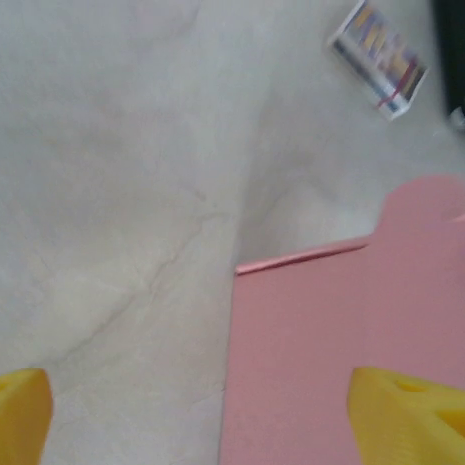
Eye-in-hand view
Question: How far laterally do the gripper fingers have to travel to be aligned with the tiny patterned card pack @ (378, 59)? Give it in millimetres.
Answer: Right by 151 millimetres.

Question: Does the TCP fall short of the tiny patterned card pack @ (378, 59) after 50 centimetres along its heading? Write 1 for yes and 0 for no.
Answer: 0

